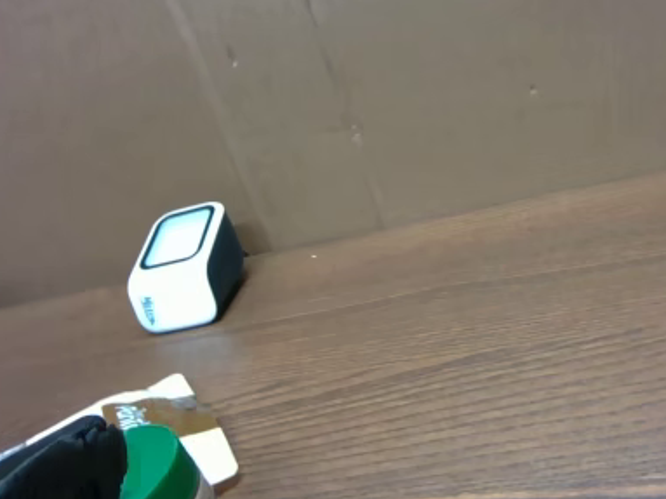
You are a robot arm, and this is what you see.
**Would turning the camera left reduce the error in centring the white barcode scanner?
(a) no (b) yes**
b

**Would the NumPy slice img[:, :img.shape[1] // 2] include the white barcode scanner?
(a) no (b) yes**
b

